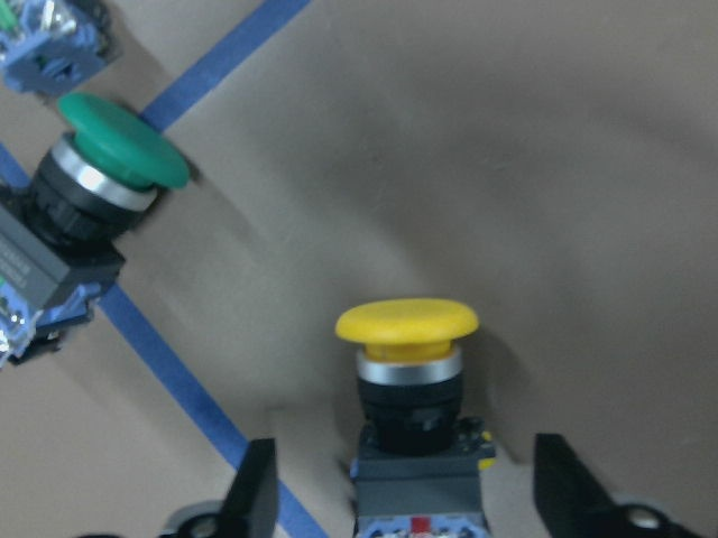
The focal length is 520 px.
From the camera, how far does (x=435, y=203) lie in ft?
0.536

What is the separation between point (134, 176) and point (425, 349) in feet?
0.298

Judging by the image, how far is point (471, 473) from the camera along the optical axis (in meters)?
0.133

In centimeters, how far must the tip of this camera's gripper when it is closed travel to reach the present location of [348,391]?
2.6

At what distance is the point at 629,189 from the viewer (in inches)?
6.28

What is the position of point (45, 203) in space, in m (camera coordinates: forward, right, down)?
(0.140, -0.085, -0.018)

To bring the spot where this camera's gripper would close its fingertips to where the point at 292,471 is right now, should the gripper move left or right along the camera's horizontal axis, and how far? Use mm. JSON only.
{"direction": "left", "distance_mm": 35}

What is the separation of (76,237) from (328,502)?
110 mm

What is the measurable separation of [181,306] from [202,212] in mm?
31

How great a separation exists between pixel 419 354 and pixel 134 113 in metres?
0.120

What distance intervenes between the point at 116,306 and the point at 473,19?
5.76 inches

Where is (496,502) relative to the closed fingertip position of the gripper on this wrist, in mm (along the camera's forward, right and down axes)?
(3, 30, 16)

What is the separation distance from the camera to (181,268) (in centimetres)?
16.9

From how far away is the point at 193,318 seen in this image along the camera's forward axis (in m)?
0.169

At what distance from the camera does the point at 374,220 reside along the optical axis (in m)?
0.164

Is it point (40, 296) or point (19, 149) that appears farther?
point (19, 149)

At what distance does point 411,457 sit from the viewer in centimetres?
13.5

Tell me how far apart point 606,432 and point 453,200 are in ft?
0.283

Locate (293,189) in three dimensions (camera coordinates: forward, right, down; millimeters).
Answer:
(166, -22, -26)

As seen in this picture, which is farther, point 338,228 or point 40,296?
point 338,228

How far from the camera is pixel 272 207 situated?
0.546 feet

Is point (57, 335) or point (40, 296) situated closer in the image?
point (40, 296)

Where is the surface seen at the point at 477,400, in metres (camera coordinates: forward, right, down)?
(0.163, 0.036, 0.041)

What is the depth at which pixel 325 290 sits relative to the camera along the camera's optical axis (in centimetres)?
16.6
